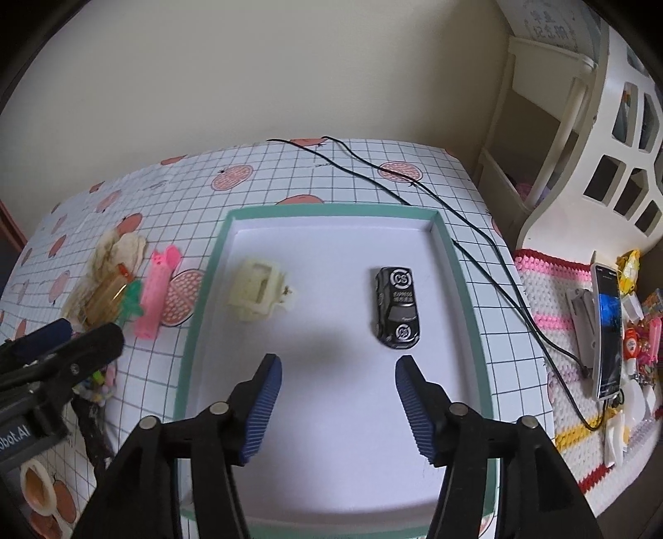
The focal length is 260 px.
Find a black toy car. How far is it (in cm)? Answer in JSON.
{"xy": [396, 309], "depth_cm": 19.3}
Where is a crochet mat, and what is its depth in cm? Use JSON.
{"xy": [551, 282], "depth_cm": 24.7}
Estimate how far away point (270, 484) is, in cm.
14.4
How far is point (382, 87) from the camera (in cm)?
34.4
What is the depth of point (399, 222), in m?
0.268
